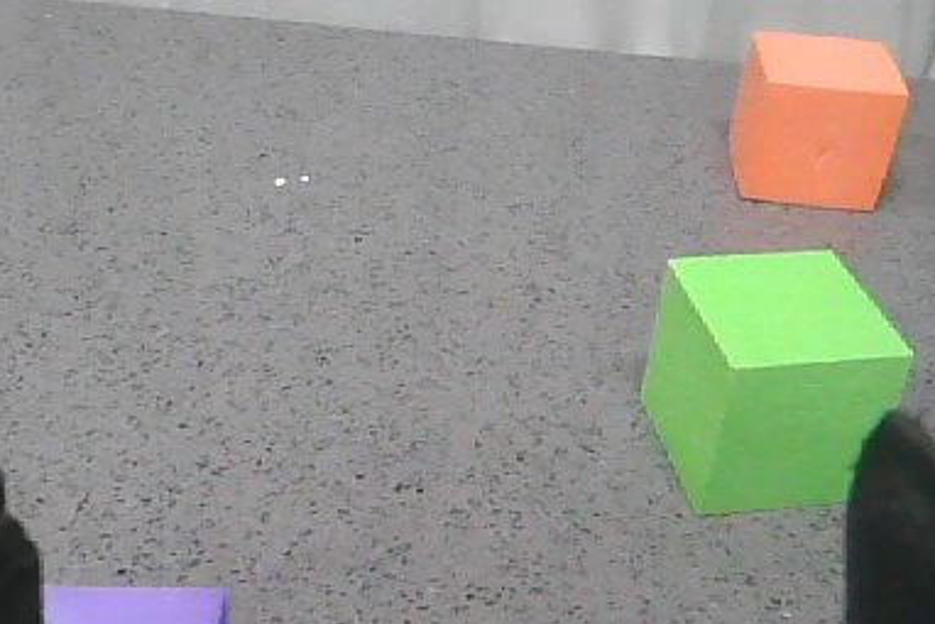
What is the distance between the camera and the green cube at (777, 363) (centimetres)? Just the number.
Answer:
36.0
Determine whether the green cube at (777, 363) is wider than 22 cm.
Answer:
nope
